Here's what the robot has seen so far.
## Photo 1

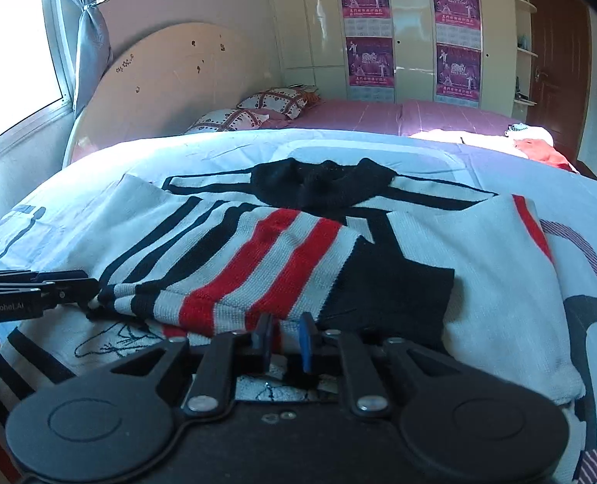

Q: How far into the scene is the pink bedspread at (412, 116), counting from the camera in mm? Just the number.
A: 1369
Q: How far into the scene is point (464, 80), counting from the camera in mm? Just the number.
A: 1863
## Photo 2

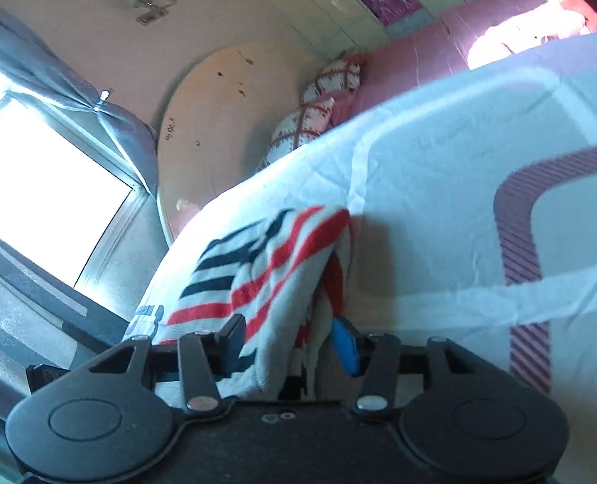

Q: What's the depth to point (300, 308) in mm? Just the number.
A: 175
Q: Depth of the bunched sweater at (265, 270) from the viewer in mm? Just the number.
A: 240
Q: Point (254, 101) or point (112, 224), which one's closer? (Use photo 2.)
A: point (112, 224)
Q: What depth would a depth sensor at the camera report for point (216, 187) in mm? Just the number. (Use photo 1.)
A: 328
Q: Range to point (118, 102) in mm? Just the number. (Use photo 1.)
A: 920
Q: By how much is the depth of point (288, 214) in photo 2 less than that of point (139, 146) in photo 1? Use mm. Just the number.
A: 281
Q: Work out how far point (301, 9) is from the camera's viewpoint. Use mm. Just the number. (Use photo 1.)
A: 1870
